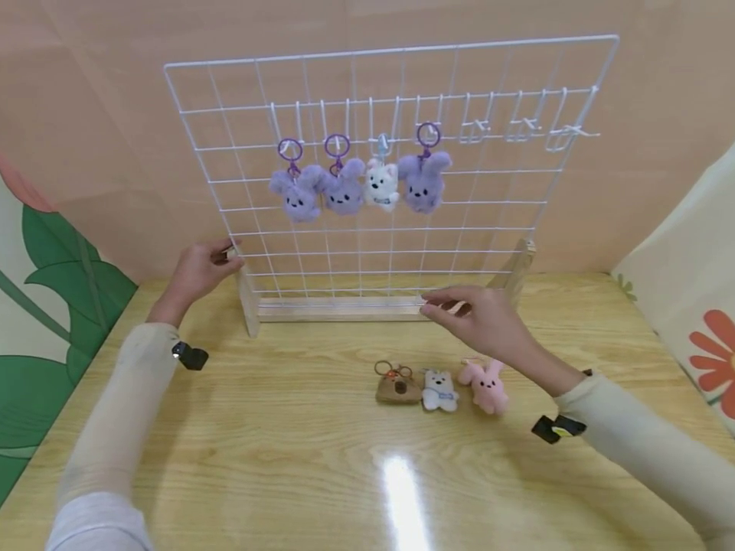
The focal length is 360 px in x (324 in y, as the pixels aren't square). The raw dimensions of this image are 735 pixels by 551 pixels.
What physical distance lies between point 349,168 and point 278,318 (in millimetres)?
368

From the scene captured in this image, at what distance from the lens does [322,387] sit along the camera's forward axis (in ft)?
1.938

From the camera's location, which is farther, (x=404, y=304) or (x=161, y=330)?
(x=404, y=304)

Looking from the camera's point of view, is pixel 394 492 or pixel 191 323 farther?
pixel 191 323

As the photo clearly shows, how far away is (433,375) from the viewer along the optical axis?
0.586 metres

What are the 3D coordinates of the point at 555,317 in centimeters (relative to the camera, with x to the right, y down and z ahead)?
(34.7, 8.7, 71.7)

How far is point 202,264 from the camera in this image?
1.619 feet

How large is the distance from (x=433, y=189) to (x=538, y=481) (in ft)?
1.431

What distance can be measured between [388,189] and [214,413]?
460mm

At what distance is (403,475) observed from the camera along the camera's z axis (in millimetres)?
494

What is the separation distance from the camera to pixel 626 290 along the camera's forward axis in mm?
763

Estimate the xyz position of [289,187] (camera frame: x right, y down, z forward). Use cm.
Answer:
(-9.8, -12.4, 45.0)

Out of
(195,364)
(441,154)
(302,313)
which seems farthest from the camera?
(302,313)

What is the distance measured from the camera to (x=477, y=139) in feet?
1.424

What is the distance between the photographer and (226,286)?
78.0 centimetres

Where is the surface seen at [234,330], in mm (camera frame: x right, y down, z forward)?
(-256, 117, 676)

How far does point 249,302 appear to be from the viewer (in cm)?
63.3

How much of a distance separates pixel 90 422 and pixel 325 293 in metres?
0.416

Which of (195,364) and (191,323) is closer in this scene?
(195,364)

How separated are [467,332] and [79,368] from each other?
25.08 inches

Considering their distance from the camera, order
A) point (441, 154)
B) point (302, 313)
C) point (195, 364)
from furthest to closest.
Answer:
1. point (302, 313)
2. point (195, 364)
3. point (441, 154)

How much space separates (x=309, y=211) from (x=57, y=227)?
1.473 ft

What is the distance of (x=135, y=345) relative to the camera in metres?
0.399
